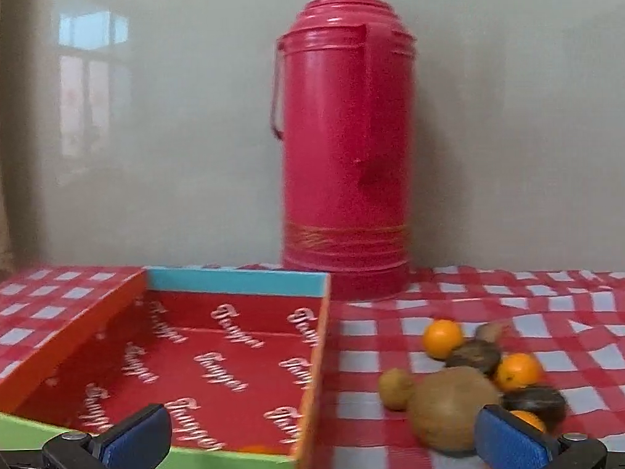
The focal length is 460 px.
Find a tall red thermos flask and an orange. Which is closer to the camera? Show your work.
Tall red thermos flask: pixel (344, 69), depth ~ 40.8 cm
Orange: pixel (443, 334), depth ~ 35.7 cm
Depths: 35.7 < 40.8
Closer to the camera: orange
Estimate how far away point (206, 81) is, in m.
0.566
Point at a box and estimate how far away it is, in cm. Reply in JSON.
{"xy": [227, 348], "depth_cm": 37.8}
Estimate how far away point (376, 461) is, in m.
0.253
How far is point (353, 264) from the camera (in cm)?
47.4
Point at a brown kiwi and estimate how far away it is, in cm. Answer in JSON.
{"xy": [447, 400], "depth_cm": 24.6}
